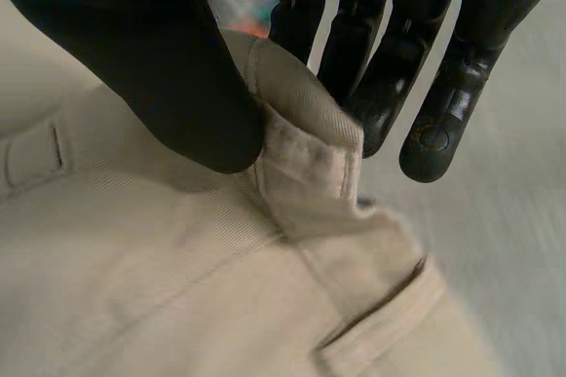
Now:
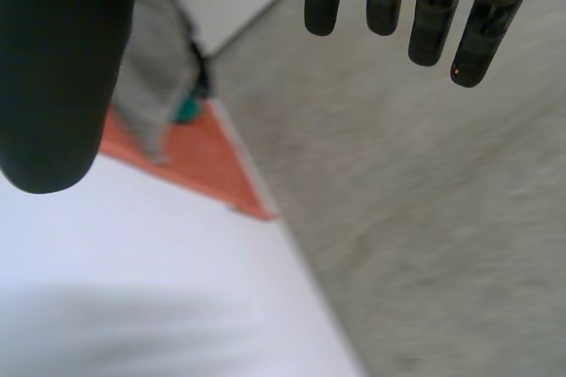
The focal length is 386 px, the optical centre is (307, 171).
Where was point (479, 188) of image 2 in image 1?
[532, 205]
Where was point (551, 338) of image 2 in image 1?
[539, 375]
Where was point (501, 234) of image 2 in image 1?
[534, 258]
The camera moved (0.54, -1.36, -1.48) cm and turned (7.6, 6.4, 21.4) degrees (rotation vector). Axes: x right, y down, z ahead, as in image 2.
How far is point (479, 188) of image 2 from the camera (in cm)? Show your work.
Match in image 1: (532, 205)
Lens distortion: small
Corrected for the turn = (532, 205) rotated by (-7.6, -6.4, -21.4) degrees = (486, 180)
Parallax in y = 180 - 188 = -8 px, too small to triangulate
Depth ≈ 59.8 cm
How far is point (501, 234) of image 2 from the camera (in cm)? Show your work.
Match in image 1: (534, 258)
Lens distortion: small
Corrected for the turn = (534, 258) rotated by (-7.6, -6.4, -21.4) degrees = (509, 226)
Parallax in x = 509 - 501 = 8 px, too small to triangulate
Depth ≈ 56.7 cm
